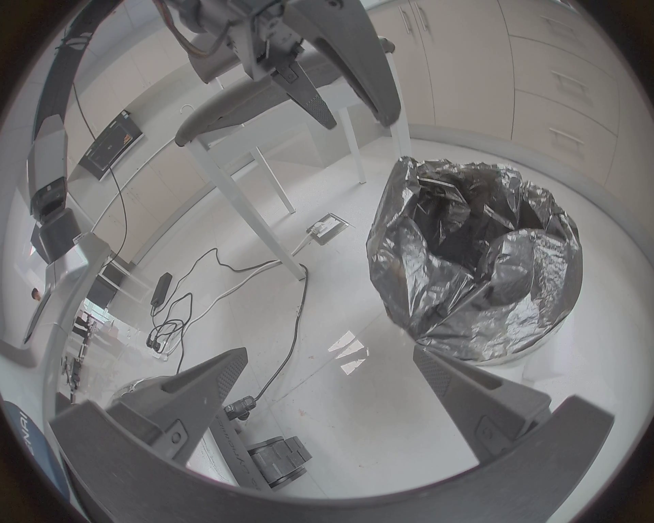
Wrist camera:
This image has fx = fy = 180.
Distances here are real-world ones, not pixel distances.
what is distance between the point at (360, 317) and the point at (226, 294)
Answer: 48.9 centimeters
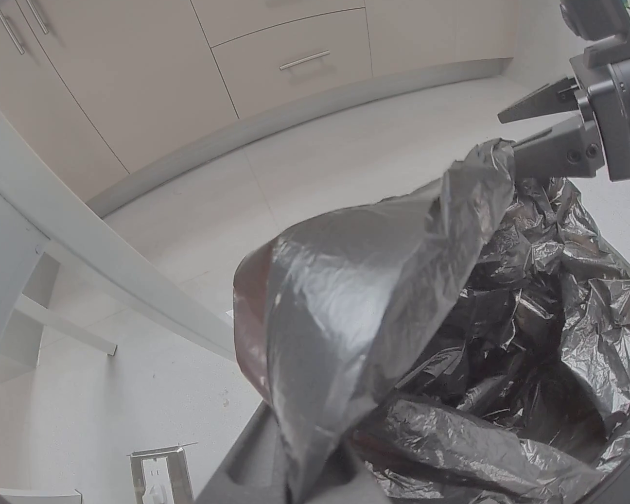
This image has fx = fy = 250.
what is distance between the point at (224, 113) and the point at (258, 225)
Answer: 37.4 centimeters
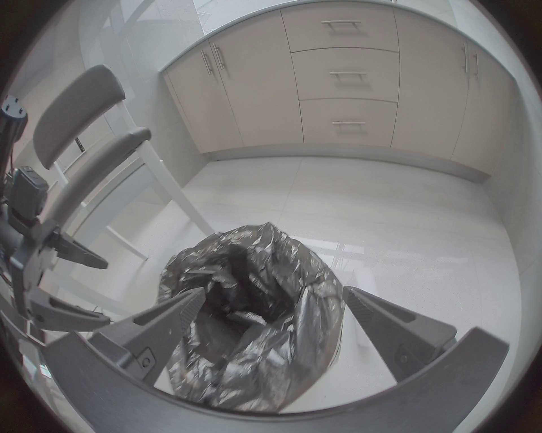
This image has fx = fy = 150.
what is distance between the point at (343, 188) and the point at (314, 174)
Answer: 17.3 centimeters
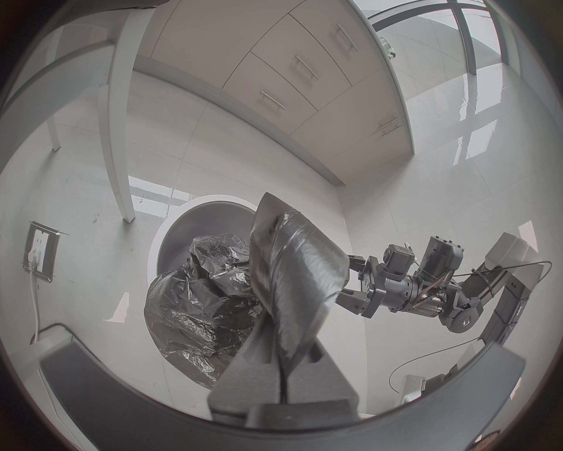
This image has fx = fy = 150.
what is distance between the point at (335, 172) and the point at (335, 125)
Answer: 46.1 centimeters
